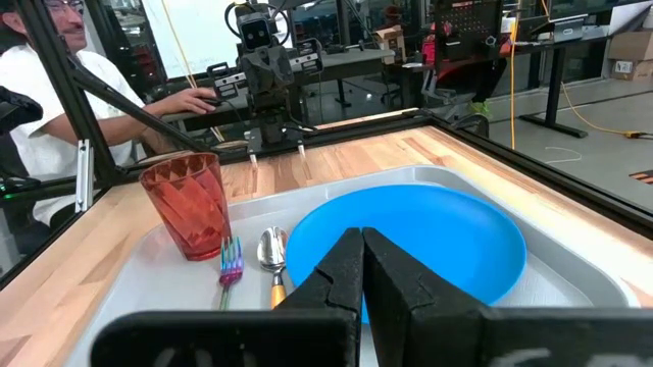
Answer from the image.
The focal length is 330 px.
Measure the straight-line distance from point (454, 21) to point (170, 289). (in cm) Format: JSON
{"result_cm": 224.6}
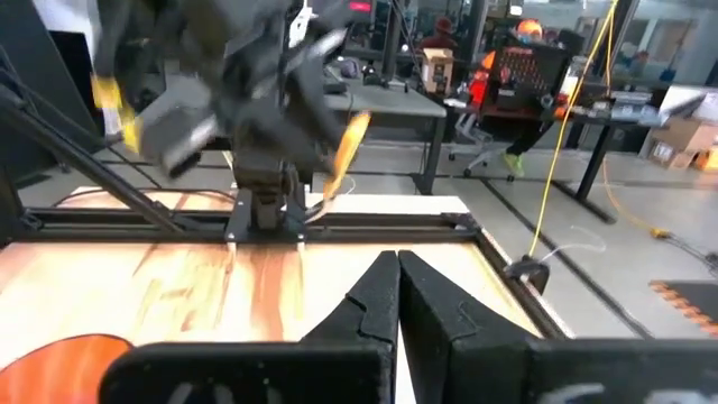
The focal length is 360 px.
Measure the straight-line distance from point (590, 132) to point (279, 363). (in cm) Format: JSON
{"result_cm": 471.2}
